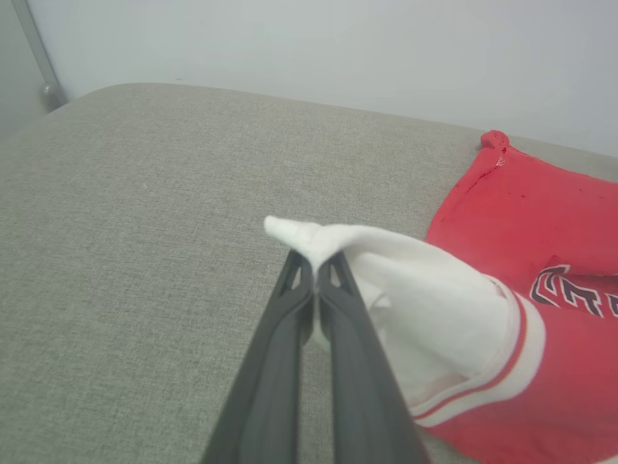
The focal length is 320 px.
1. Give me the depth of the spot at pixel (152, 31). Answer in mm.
Approximately 590 mm
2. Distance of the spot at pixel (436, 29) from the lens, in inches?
Approximately 20.1 in
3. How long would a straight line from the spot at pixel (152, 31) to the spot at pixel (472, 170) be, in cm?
Approximately 62.6 cm
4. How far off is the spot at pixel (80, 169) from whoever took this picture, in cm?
Approximately 28.7 cm
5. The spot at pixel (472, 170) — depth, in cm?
Approximately 30.7 cm
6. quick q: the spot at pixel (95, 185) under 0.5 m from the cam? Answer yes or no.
Yes
